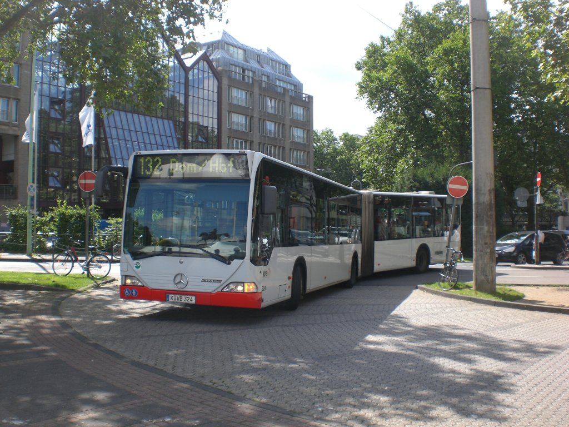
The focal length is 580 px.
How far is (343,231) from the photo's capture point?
14859 mm

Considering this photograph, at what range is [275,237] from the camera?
10086 mm

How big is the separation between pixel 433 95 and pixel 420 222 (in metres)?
24.6

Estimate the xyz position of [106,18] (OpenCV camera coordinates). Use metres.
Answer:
(-4.21, -4.61, 13.74)

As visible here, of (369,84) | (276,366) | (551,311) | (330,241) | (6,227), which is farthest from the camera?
(369,84)

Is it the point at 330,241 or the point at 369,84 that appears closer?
the point at 330,241

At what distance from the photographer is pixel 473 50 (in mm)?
13578

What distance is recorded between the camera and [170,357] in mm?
7137

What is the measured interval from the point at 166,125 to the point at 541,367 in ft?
197

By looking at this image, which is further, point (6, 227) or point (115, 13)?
point (6, 227)

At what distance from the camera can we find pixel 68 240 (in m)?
26.9

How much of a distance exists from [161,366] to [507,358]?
4.25 meters

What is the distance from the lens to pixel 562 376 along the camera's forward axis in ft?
21.1

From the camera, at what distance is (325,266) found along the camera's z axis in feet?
43.6

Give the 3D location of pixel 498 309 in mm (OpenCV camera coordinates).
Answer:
(4363, 1957, 11859)

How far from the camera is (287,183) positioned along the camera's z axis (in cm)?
1091

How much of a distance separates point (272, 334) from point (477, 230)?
6738 mm

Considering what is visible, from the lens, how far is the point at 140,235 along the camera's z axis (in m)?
9.67

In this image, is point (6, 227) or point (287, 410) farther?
point (6, 227)

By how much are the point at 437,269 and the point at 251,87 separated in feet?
183

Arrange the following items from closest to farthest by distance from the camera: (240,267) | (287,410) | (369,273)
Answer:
1. (287,410)
2. (240,267)
3. (369,273)

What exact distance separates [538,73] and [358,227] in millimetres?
29096

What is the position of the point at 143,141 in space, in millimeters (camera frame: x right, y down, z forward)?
(-14542, -7400, 59719)
